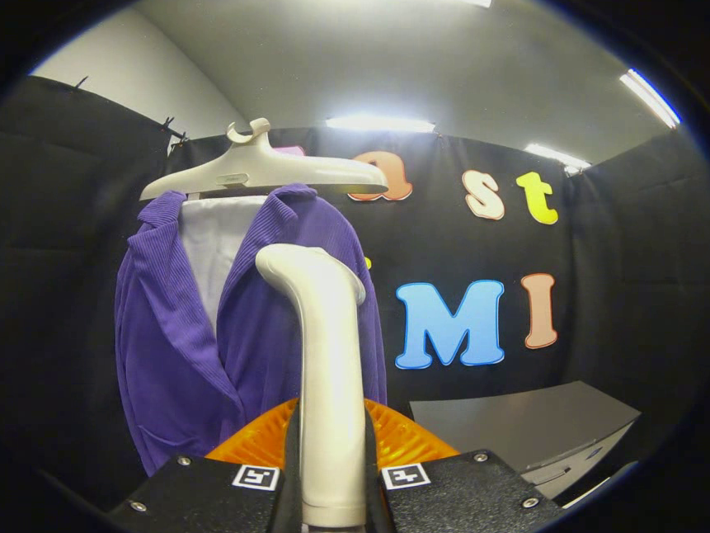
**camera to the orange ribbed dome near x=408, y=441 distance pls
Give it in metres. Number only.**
0.085

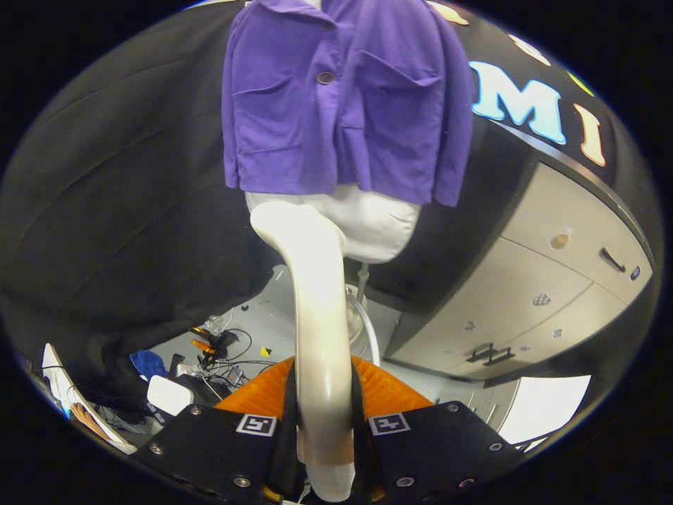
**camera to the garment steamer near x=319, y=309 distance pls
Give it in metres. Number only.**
0.123

